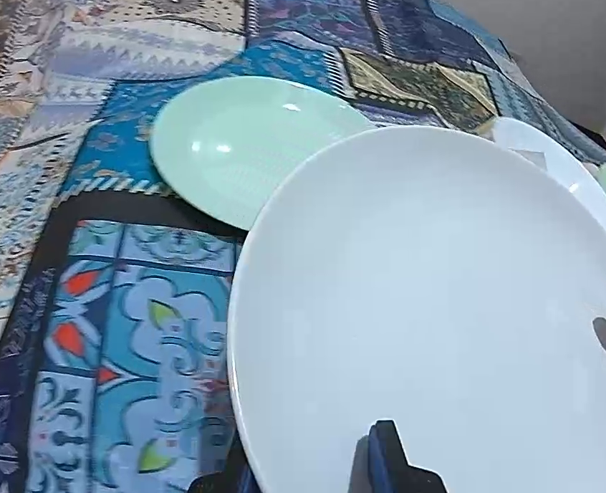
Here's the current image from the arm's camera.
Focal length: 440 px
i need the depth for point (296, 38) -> It's roughly 47.2 centimeters from the lens.
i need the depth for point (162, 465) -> It's roughly 16.7 centimeters from the lens.
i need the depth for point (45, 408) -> It's roughly 16.4 centimeters from the lens.
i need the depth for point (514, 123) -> It's roughly 36.8 centimeters from the lens.
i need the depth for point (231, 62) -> It's roughly 40.0 centimeters from the lens.
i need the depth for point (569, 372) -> It's roughly 15.3 centimeters from the lens.
